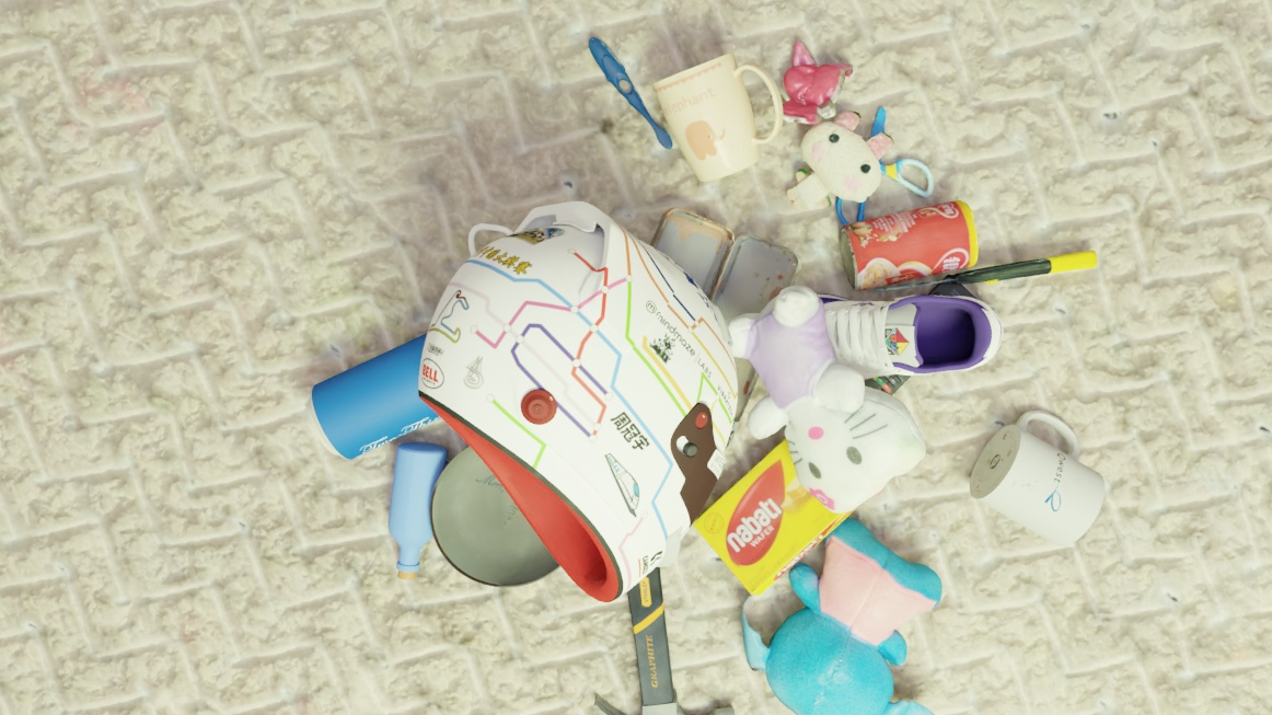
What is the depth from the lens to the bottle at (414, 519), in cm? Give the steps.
Edge pixels: (424, 442), (406, 579)
True size parallel to the image plane ≈ 13.4 cm
Apparent size = √((424 − 406)² + (579 − 442)²) = 138 px
Focal length ≈ 1000 px
Depth = focal length × true size ÷ apparent size = 1000 × 13.4 ÷ 138 = 97.1 cm
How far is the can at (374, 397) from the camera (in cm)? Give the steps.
Edge pixels: (312, 409), (421, 358)
True size parallel to the image plane ≈ 11.4 cm
Apparent size = √((421 − 312)² + (409 − 358)²) = 120 px
Depth = focal length × true size ÷ apparent size = 1000 × 11.4 ÷ 120 = 95.0 cm
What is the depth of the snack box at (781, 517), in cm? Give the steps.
Edge pixels: (695, 529), (788, 447)
True size parallel to the image plane ≈ 12.2 cm
Apparent size = √((788 − 695)² + (529 − 447)²) = 124 px
Depth = focal length × true size ÷ apparent size = 1000 × 12.2 ÷ 124 = 98.4 cm
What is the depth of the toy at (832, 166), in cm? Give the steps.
Edge pixels: (799, 146), (891, 146)
True size parallel to the image plane ≈ 8.9 cm
Apparent size = 891 − 799 = 92 px
Depth = focal length × true size ÷ apparent size = 1000 × 8.9 ÷ 92 = 96.7 cm
